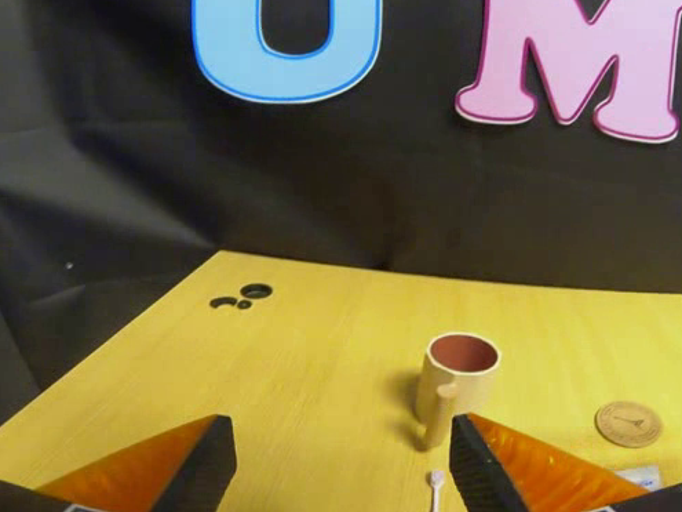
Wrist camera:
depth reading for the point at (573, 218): 632 millimetres
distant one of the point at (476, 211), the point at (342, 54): The point at (476, 211)
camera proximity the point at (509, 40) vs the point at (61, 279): The point at (509, 40)
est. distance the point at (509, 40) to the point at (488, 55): 38 millimetres
